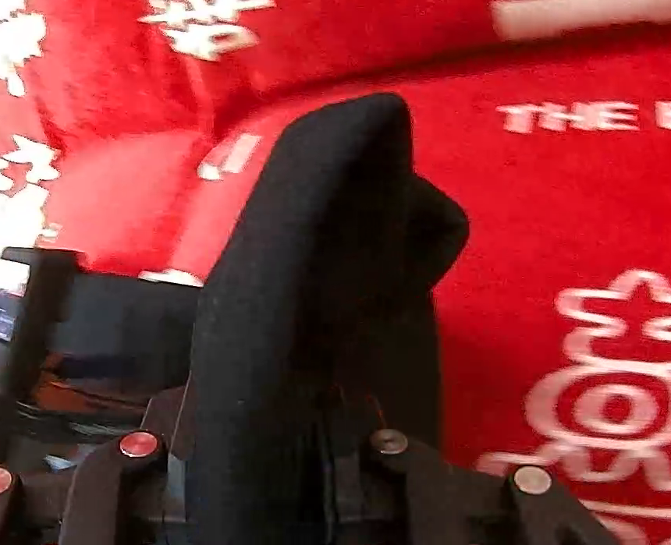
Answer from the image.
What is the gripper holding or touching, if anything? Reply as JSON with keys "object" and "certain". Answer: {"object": "soft-looking black item, possibly cloth", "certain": false}
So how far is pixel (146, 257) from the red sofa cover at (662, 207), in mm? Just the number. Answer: 425
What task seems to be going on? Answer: Possibly handling a black cloth item
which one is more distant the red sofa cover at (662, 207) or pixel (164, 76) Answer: pixel (164, 76)
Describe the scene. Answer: A dark gripper with round metal fasteners is seen from above, with a soft-looking black item in front of it. Behind it is bright red fabric printed with pale lettering and designs. A dark, boxy object is partly visible at the left.
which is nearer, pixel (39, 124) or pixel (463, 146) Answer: pixel (463, 146)
